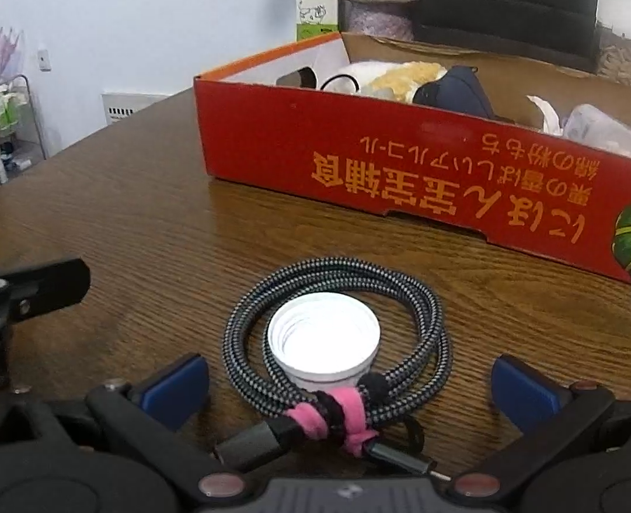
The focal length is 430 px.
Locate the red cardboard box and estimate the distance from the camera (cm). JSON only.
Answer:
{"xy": [467, 190], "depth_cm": 21.2}

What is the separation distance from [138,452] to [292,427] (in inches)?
2.15

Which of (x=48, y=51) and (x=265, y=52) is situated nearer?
(x=265, y=52)

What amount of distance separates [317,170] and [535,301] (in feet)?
0.462

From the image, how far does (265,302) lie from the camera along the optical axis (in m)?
0.192

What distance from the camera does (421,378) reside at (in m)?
0.154

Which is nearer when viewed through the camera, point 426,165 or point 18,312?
point 18,312

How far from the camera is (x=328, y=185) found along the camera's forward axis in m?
0.253

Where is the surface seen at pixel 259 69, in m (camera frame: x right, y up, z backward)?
(-0.045, 0.142, -0.308)

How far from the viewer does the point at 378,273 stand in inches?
7.55

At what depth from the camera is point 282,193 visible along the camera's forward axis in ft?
0.912

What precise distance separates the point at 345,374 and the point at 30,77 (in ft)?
5.962

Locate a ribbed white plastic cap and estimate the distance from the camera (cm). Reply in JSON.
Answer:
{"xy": [324, 345], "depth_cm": 15.8}

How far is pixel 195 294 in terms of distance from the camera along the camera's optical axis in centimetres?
20.5

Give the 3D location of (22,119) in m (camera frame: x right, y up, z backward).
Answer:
(-1.234, 0.559, -1.442)

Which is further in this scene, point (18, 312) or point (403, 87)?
point (403, 87)

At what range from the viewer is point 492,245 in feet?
0.740

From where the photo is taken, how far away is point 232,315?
7.24 inches

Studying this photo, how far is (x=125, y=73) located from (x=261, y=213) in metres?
1.094
